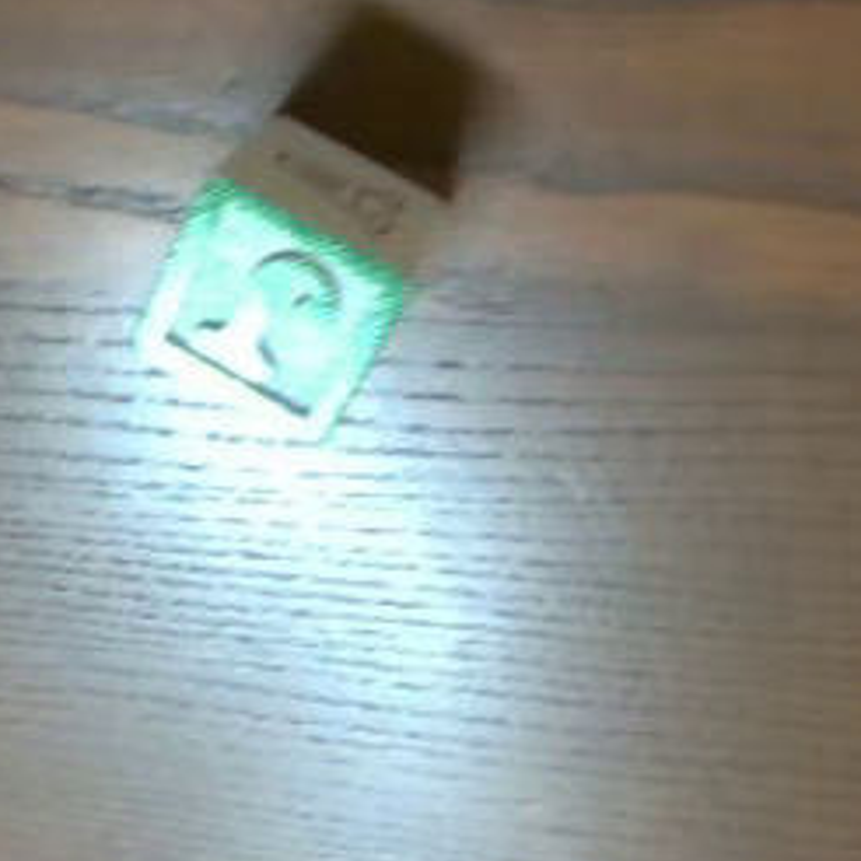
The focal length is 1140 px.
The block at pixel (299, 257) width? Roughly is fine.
~0.03 m.
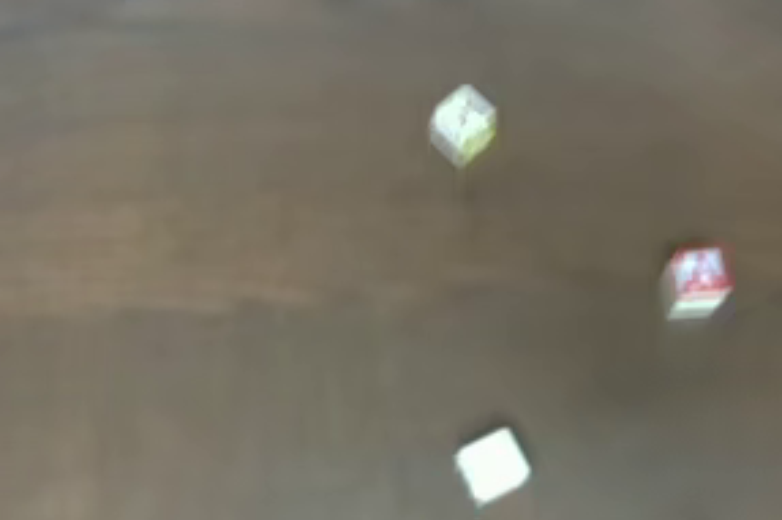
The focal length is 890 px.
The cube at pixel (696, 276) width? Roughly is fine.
~0.04 m.
